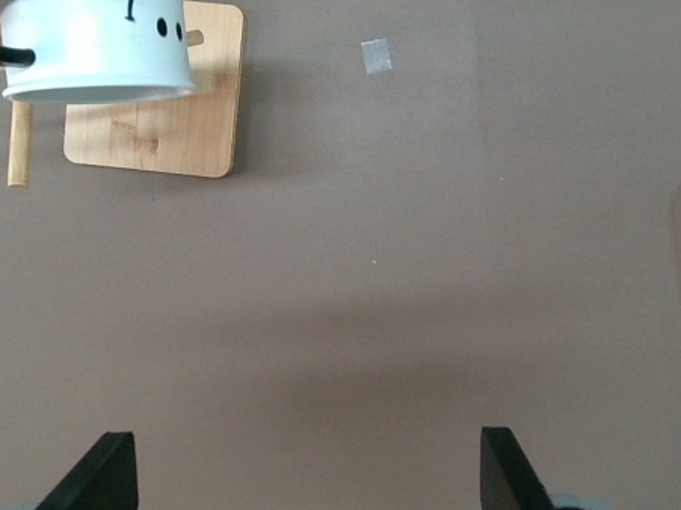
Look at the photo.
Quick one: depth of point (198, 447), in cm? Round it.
60 cm
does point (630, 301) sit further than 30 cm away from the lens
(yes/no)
yes
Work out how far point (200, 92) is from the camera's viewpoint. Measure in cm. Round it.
54 cm
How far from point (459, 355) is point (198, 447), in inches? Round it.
11 in
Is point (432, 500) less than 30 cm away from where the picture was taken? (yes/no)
no
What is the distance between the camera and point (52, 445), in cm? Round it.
60 cm
